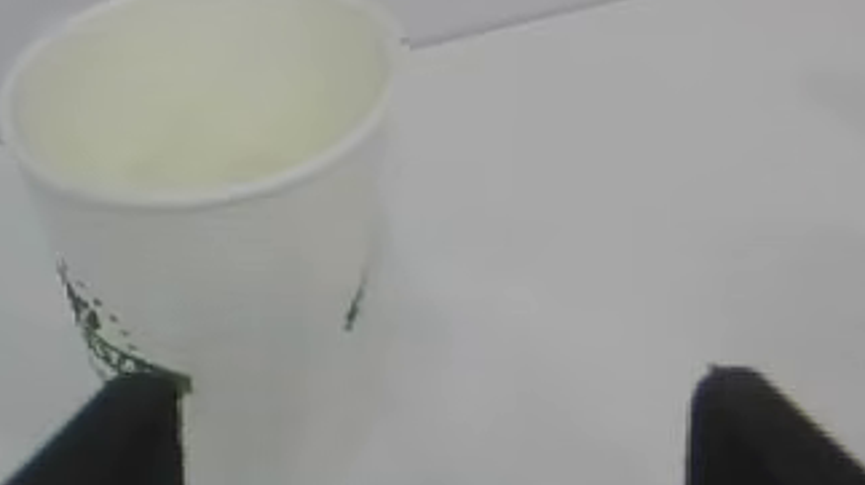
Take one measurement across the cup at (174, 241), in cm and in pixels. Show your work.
Actual span ≈ 7.5 cm
Opposite edges: (44, 225), (368, 267)
Apparent span = √((368 − 44)² + (267 − 225)²) = 327 px
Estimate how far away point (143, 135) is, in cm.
32.6
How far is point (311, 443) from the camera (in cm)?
32.4
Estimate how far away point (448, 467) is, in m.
0.35
